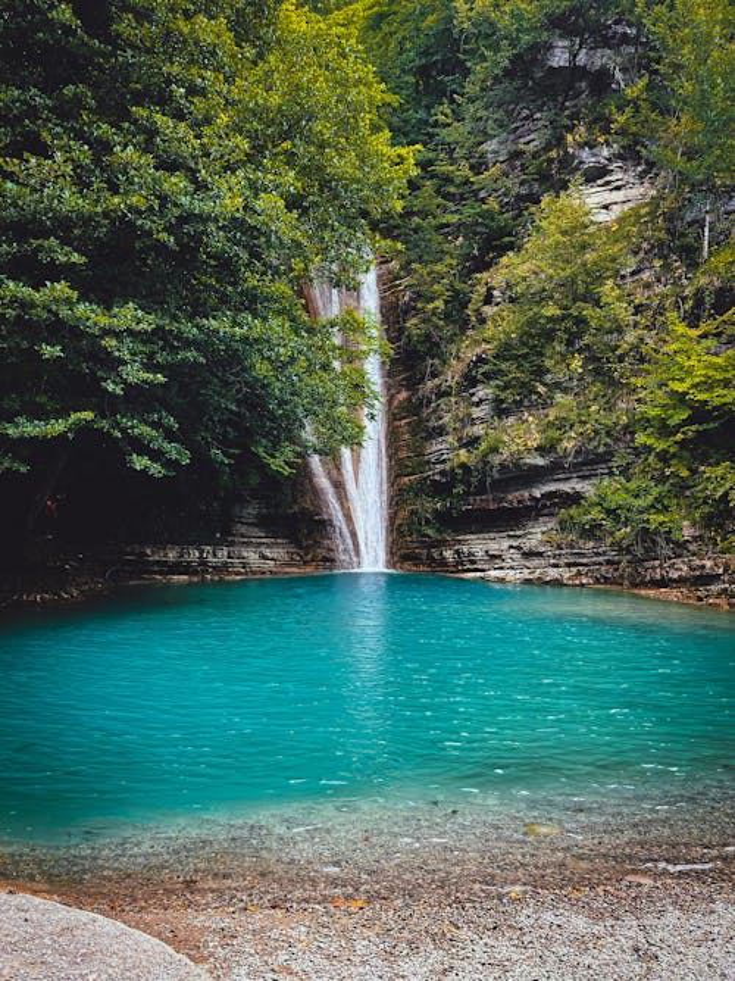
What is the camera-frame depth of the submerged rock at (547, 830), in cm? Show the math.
Edges: (525, 830), (564, 832)
True size across the view ~ 24.4 cm
Apparent size = sqrt((564 - 525)**2 + (832 - 830)**2) = 39 px
Focal length ~ 660 px
Distance = focal length * true size / apparent size = 660 * 24.4 / 39 = 412.9 cm
